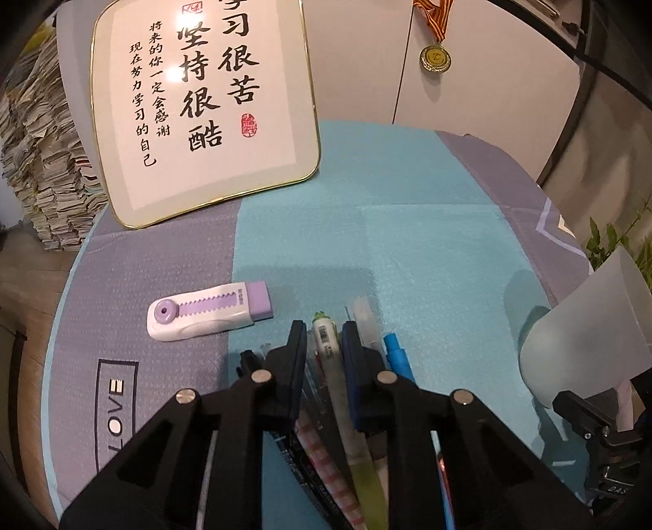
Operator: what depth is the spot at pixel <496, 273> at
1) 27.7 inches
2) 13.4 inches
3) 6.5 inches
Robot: 3
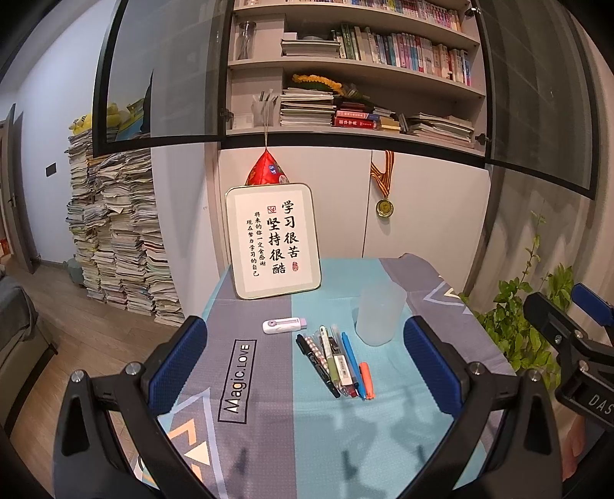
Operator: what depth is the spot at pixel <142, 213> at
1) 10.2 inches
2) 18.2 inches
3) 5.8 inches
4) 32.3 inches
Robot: 4
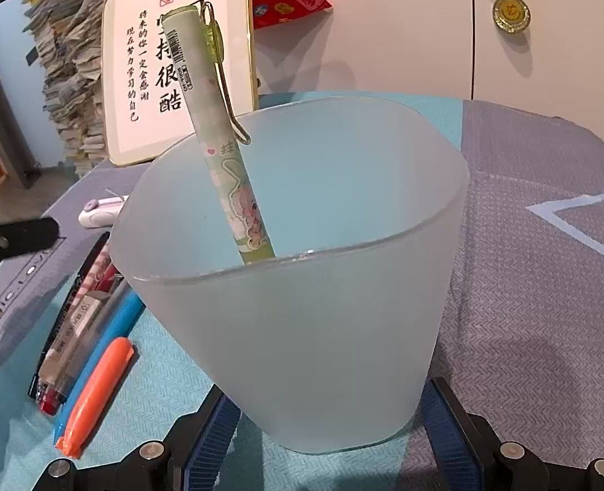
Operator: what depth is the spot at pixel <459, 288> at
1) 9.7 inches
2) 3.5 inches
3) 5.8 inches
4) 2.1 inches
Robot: 3
